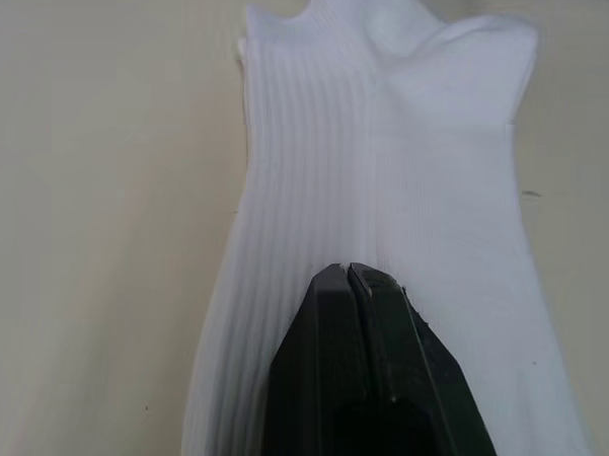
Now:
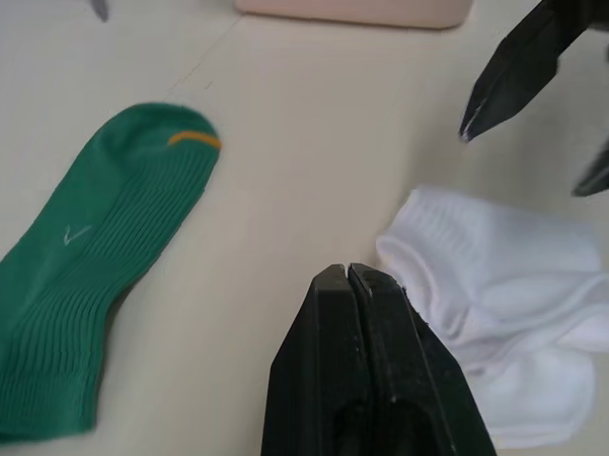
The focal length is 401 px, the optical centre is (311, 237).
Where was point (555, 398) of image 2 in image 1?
hidden
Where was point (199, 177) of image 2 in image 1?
out of view
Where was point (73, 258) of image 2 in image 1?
out of view
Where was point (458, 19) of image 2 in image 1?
out of view
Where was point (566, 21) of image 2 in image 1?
out of view
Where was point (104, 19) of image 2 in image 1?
out of view
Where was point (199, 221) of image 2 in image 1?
out of view
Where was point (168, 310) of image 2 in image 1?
out of view
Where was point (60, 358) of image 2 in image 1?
out of view
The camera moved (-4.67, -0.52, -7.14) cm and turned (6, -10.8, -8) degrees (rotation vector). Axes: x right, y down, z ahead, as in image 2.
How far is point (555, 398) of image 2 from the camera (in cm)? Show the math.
Match in image 1: hidden, so can't triangulate
Estimated depth ≈ 16.5 cm
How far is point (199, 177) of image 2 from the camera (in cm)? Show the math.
Match in image 1: out of view, so can't triangulate
Estimated depth ≈ 25.9 cm
